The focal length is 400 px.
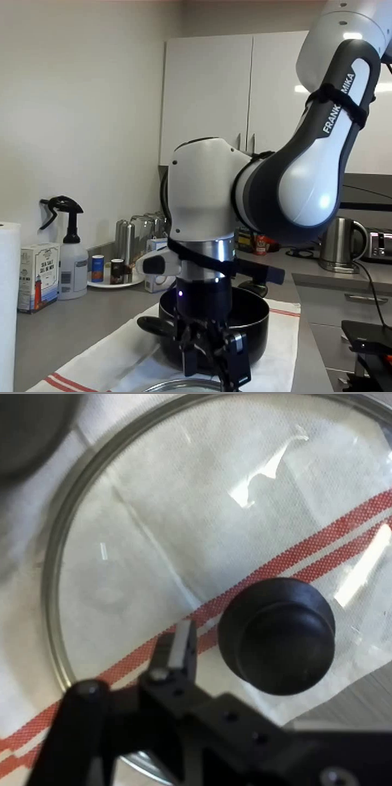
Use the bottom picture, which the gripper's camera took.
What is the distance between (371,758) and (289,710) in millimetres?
164

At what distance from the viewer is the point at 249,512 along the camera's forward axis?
21.6 centimetres

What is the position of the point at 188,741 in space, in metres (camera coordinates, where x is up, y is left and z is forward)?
(-0.037, 0.002, 0.097)

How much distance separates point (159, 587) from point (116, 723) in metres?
0.123

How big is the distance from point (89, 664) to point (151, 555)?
2.96 inches

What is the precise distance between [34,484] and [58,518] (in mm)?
20

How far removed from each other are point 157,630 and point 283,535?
0.091m

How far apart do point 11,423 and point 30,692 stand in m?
0.169

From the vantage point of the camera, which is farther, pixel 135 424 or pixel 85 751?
pixel 135 424

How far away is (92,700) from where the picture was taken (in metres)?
0.103

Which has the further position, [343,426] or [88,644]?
[88,644]

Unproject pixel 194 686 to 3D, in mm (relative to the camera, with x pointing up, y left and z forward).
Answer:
(-27, 0, 111)

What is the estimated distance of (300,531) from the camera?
217 millimetres

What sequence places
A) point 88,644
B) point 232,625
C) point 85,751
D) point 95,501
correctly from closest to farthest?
point 85,751 → point 232,625 → point 95,501 → point 88,644

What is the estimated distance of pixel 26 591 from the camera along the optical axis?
231mm

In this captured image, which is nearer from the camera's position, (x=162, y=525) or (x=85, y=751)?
(x=85, y=751)

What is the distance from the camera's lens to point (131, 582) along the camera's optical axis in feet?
0.748

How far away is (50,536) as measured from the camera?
22.4 centimetres

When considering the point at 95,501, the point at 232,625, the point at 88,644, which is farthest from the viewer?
the point at 88,644

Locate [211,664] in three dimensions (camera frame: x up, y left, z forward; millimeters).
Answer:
(-44, -9, 238)

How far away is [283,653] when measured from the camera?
17.3 centimetres

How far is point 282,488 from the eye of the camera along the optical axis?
212 millimetres

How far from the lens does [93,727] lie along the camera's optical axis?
0.311ft
